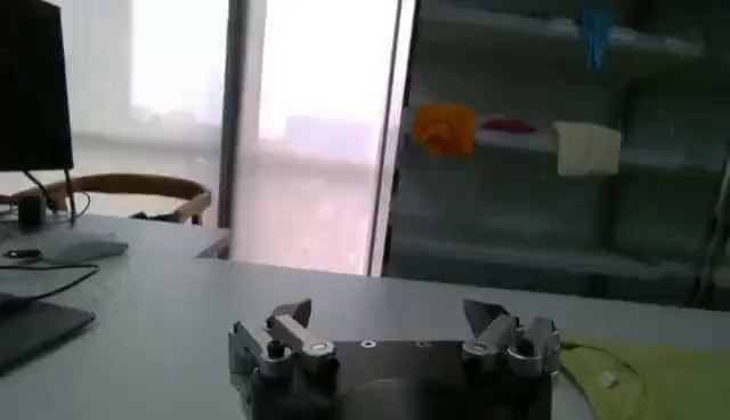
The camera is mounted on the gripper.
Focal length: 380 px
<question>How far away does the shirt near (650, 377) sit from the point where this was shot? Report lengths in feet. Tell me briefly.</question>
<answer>Seen from the camera, the shirt near (650, 377) lies at a depth of 1.3 feet.</answer>
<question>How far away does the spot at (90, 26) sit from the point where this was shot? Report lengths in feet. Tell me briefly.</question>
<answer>Seen from the camera, the spot at (90, 26) lies at a depth of 5.4 feet.</answer>
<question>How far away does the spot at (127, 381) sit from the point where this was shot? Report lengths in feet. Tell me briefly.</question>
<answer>Seen from the camera, the spot at (127, 381) lies at a depth of 1.0 feet.</answer>
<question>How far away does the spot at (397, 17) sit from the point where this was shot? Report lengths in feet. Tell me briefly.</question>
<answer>Seen from the camera, the spot at (397, 17) lies at a depth of 5.3 feet.</answer>
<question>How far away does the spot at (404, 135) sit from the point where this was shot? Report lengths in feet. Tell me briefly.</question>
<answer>Seen from the camera, the spot at (404, 135) lies at a depth of 3.3 feet.</answer>
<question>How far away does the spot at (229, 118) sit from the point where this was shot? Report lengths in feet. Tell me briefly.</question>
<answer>Seen from the camera, the spot at (229, 118) lies at a depth of 5.5 feet.</answer>
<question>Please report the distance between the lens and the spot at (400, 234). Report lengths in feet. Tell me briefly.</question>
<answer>The spot at (400, 234) has a depth from the camera of 4.1 feet.</answer>
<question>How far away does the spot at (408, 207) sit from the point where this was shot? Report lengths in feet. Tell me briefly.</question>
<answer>The camera sees the spot at (408, 207) at a depth of 5.1 feet.</answer>
